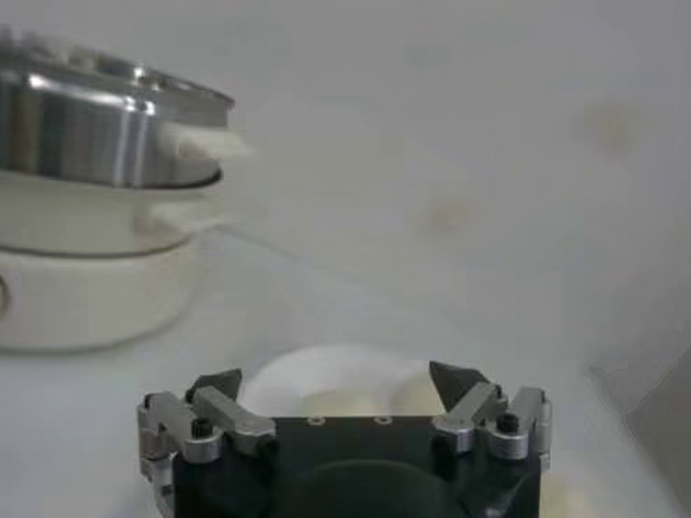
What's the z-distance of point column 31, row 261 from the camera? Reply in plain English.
About 31.6 cm from the camera.
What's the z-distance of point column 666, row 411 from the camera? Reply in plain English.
About 68.5 cm from the camera.
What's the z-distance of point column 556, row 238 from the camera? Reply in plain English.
About 66.6 cm from the camera.
